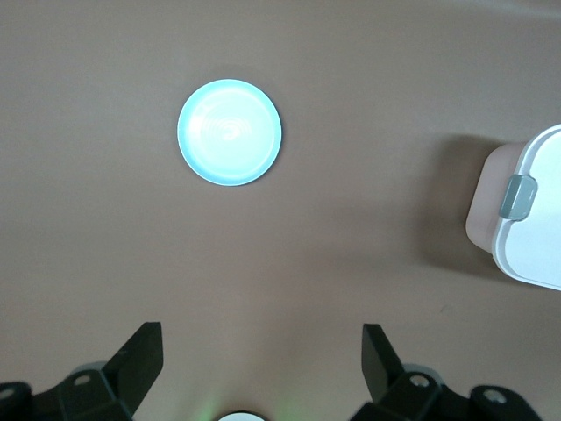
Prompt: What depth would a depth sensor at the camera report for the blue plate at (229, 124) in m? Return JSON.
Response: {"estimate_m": 0.609}

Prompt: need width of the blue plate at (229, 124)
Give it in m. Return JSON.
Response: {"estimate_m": 0.182}

